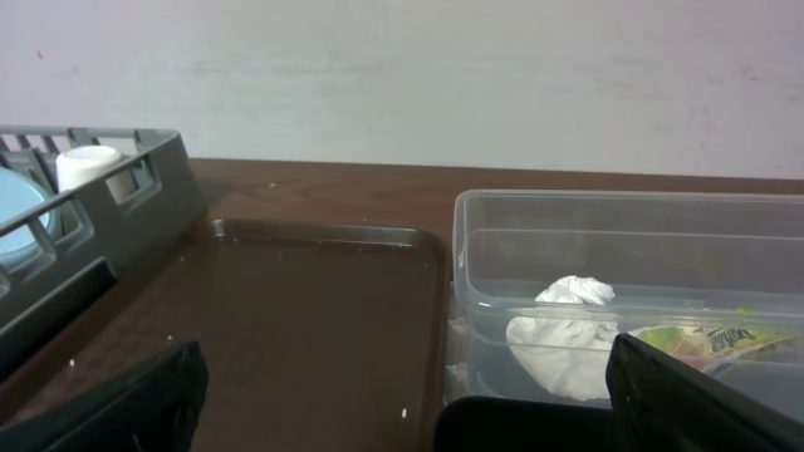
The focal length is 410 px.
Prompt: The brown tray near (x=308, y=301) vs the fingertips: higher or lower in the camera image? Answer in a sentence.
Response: The brown tray near (x=308, y=301) is higher in the camera image.

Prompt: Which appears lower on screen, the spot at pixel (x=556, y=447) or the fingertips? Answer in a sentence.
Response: In the frame, the spot at pixel (x=556, y=447) appears lower than the fingertips.

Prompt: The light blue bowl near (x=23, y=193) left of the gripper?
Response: yes

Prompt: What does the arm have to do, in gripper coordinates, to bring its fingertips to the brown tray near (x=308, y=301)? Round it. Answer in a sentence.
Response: Move the gripper 8 cm left, 14 cm down and 23 cm forward.

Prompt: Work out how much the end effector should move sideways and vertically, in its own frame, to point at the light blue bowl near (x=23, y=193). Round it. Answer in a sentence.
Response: Shift 32 cm left and 5 cm down.

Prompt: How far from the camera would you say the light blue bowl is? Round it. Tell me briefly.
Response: Estimated at 34 cm.

